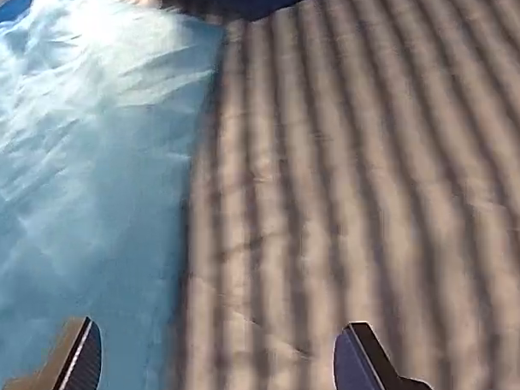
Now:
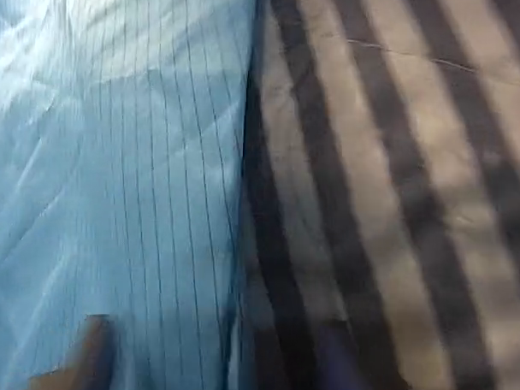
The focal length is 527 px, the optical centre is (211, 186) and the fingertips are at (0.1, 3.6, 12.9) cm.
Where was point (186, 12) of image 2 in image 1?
[174, 82]
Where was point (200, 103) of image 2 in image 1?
[174, 126]
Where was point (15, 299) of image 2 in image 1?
[29, 217]
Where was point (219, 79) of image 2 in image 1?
[186, 117]
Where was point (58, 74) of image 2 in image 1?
[84, 102]
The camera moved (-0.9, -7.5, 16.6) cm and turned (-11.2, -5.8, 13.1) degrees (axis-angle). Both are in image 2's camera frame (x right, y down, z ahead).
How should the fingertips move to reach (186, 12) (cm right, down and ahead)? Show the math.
In image 1: (174, 82)
Lens distortion: too large to triangulate
Depth ≈ 19.3 cm
Right of the camera ≈ -1.0 cm
Down from the camera ≈ -6.7 cm
From the fingertips = (right, down, depth) - fingertips = (-1.0, -6.7, 19.3) - (0.1, 3.6, 12.9) = (-1.1, -10.3, 6.4) cm
Between the fingers? no
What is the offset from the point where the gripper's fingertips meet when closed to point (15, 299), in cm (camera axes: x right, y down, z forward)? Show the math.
In image 1: (29, 217)
Lens distortion: significant, but it mostly cancels in the depth
With the camera's turn undone = (29, 217) rotated by (11.2, 5.8, -13.1) degrees = (86, 148)
Disparity in y = 148 - 299 = -151 px
Pixels from centre = 148 - 186 = -38 px
Depth = (focal length · move down - pixels from centre · move ahead) / disparity = (527 · (-7.5) - (-38) · 16.6) / (-151) = (-3952.5 - (-630.8)) / (-151) = -3321.7 / (-151) = 22.0 cm
Right of the camera ≈ -8.7 cm
Down from the camera ≈ 5.0 cm
From the fingertips = (right, down, depth) - fingertips = (-8.7, 5.0, 22.0) - (0.1, 3.6, 12.9) = (-8.8, 1.4, 9.1) cm
Between the fingers? no
